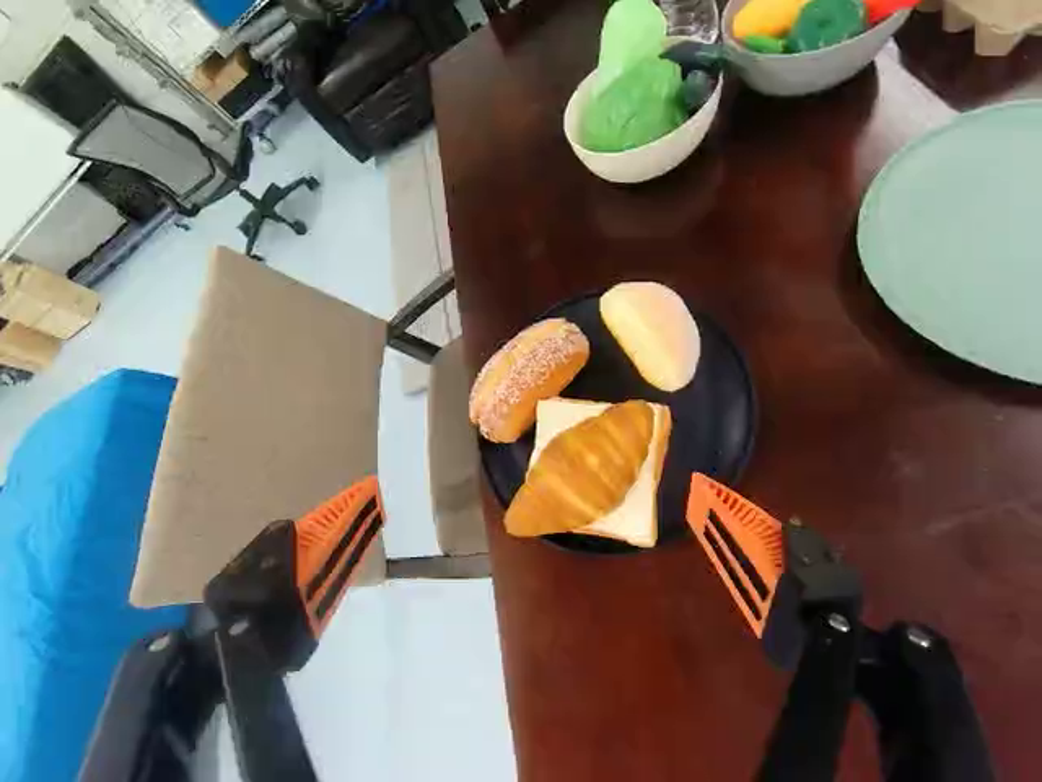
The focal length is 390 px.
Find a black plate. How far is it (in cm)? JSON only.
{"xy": [725, 408], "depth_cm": 32.0}
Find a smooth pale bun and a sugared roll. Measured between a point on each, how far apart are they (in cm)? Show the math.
Smooth pale bun: at (650, 336), depth ~ 31.7 cm
Sugared roll: at (531, 377), depth ~ 34.8 cm
Difference in the image plane ~ 10.2 cm
Depth difference = 34.8 - 31.7 = 3.1 cm
Distance = sqrt(difference in the image plane**2 + depth difference**2) = sqrt(10.2**2 + 3.1**2) = 10.7 cm
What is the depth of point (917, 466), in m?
0.265
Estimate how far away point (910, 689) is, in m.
0.089
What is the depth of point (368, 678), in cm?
113.9
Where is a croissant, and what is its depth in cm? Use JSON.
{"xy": [582, 473], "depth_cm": 27.3}
